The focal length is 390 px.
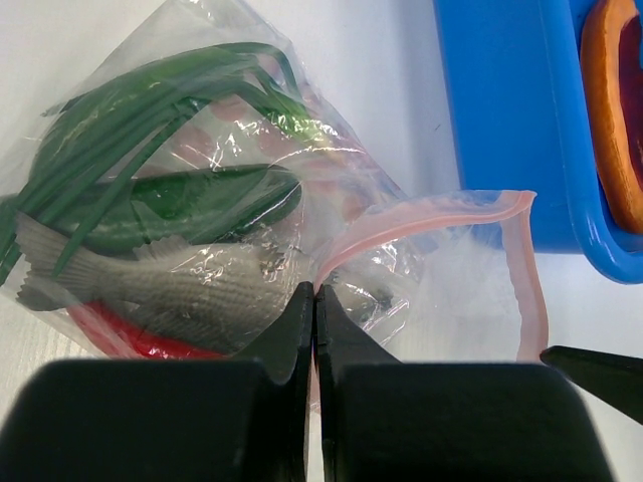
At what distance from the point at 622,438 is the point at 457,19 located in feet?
1.32

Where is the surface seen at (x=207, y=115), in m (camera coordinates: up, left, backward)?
(0.076, 0.068, -0.229)

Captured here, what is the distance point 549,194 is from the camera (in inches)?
9.09

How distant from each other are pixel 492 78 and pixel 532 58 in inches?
1.60

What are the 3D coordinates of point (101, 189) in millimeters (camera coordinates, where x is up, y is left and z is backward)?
(29, 114, -201)

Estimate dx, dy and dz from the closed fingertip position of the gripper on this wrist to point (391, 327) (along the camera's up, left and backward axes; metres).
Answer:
(-0.040, -0.050, -0.128)

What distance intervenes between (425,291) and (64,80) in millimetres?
279

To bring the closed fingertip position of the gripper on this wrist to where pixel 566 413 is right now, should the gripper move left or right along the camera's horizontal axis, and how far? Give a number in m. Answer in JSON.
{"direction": "right", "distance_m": 0.021}

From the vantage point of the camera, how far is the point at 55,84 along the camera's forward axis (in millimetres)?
234

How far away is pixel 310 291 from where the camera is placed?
0.14 metres

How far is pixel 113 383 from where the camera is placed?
0.107ft

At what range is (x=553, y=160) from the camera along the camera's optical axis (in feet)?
0.73

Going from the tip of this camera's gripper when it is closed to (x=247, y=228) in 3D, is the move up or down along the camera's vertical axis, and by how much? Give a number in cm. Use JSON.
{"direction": "up", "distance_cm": 2.8}

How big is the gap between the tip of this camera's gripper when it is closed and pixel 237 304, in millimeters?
67

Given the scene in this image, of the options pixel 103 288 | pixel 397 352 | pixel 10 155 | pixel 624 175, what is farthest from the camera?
pixel 624 175

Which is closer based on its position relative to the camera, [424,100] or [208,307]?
[208,307]

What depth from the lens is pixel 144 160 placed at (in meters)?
0.21

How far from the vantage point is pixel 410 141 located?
0.32 m

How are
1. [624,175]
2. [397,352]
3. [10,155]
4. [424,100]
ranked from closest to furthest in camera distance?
[10,155] → [397,352] → [424,100] → [624,175]

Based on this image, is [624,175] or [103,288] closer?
[103,288]

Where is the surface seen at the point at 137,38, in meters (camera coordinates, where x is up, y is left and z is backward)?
(0.133, 0.120, -0.251)

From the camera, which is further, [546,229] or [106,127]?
[546,229]

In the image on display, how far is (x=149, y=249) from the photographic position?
0.650ft

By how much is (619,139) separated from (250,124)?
0.35 meters

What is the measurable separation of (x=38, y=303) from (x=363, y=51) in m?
0.28

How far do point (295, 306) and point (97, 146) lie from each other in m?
0.16

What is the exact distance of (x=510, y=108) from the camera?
0.26 meters
